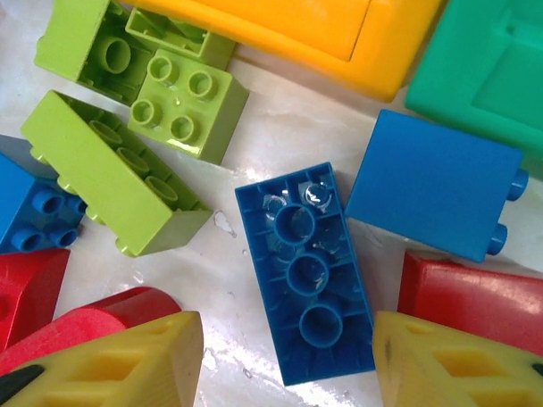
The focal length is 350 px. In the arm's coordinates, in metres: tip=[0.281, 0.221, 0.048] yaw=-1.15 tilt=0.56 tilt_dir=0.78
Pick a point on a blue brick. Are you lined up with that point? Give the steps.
Blue brick: at (40, 215)
Where the gripper would land: (302, 309)
Offset right in the image ≈ -0.096 m
Offset up in the image ≈ 0.031 m
Image right, in the arm's axes = (cos(yaw), sin(yaw)) = (cos(-1.15), sin(-1.15)) = (0.408, -0.913)
Image up, in the arm's axes = (-sin(yaw), cos(yaw)) = (0.913, 0.408)
Move = offset right × image right + offset up × image up = -0.096 × (0.408, -0.913) + 0.031 × (0.913, 0.408) = (-0.011, 0.100) m
Target = tip + move = (0.281, 0.221) + (-0.011, 0.100) = (0.270, 0.321) m
Distance to move = √((-0.011)² + 0.100²) = 0.101 m
Lined up (within 0.02 m)? 0.101 ≥ 0.02, so no
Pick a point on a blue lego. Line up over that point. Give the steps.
Blue lego: at (318, 313)
Where the gripper would land: (302, 309)
Offset right in the image ≈ 0.004 m
Offset up in the image ≈ -0.003 m
Image right, in the arm's axes = (cos(yaw), sin(yaw)) = (cos(-1.15), sin(-1.15)) = (0.408, -0.913)
Image up, in the arm's axes = (-sin(yaw), cos(yaw)) = (0.913, 0.408)
Move = offset right × image right + offset up × image up = 0.004 × (0.408, -0.913) + (-0.003) × (0.913, 0.408) = (-0.001, -0.005) m
Target = tip + move = (0.281, 0.221) + (-0.001, -0.005) = (0.280, 0.216) m
Distance to move = √((-0.001)² + (-0.005)²) = 0.005 m
Lined up to begin with (within 0.02 m)? 0.005 < 0.02, so yes
